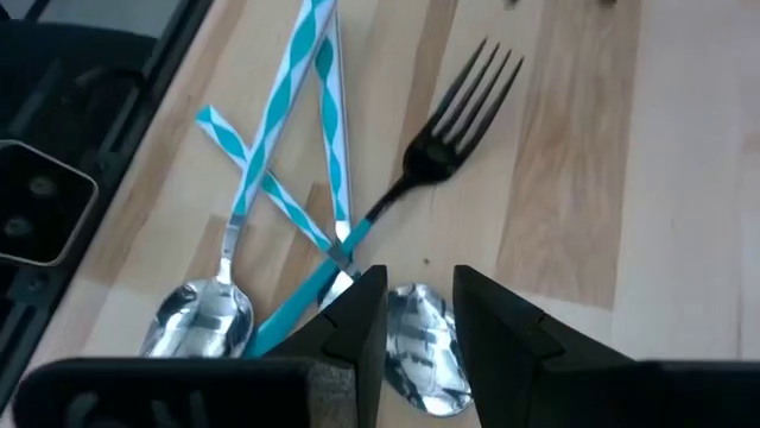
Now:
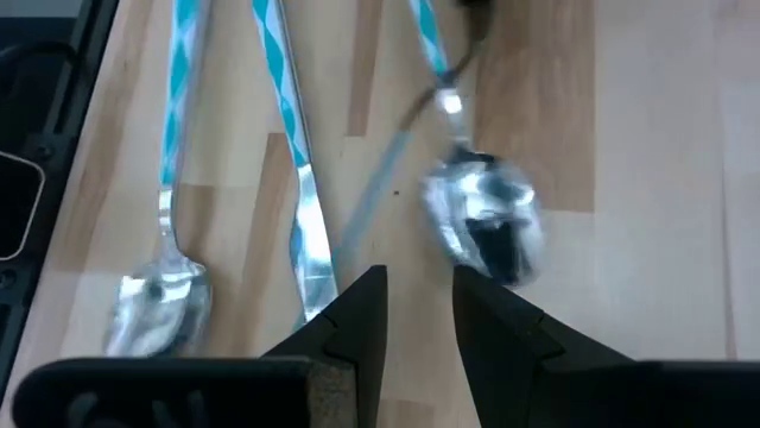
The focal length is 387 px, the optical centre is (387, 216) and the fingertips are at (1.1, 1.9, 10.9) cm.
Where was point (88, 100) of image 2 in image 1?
[147, 125]
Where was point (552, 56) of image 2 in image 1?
[587, 153]
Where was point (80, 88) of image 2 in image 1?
[142, 113]
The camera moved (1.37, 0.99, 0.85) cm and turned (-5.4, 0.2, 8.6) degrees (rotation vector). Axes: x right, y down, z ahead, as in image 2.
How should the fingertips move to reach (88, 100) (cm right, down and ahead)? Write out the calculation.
Match in image 1: (147, 125)
Lens distortion: small
Corrected for the turn = (147, 125) rotated by (5.4, -0.2, -8.6) degrees = (126, 124)
Disparity in x = 126 - 88 = 38 px
Pixels from centre = 126 - 387 = -261 px
Depth = (focal length * move right - pixels from centre * move ahead) / disparity = (387 * 1.37 - (-261) * 0.85) / 38 = (530.19 - (-221.85)) / 38 = 752.04 / 38 = 19.8 cm
Right of the camera ~ -15.5 cm
Down from the camera ~ -6.0 cm
From the fingertips = (right, down, depth) - fingertips = (-15.5, -6.0, 19.8) - (1.1, 1.9, 10.9) = (-16.6, -7.9, 8.9) cm
Between the fingers? no
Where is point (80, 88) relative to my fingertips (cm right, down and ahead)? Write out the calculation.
Match in image 1: (142, 113)
Lens distortion: small
Corrected for the turn = (142, 113) rotated by (5.4, -0.2, -8.6) degrees = (118, 112)
Disparity in x = 118 - 80 = 38 px
Pixels from centre = 118 - 387 = -269 px
Depth = (focal length * move right - pixels from centre * move ahead) / disparity = (387 * 1.37 - (-269) * 0.85) / 38 = (530.19 - (-228.65)) / 38 = 758.84 / 38 = 20.0 cm
Right of the camera ~ -16.1 cm
Down from the camera ~ -6.7 cm
From the fingertips = (right, down, depth) - fingertips = (-16.1, -6.7, 20.0) - (1.1, 1.9, 10.9) = (-17.2, -8.6, 9.1) cm
Between the fingers? no
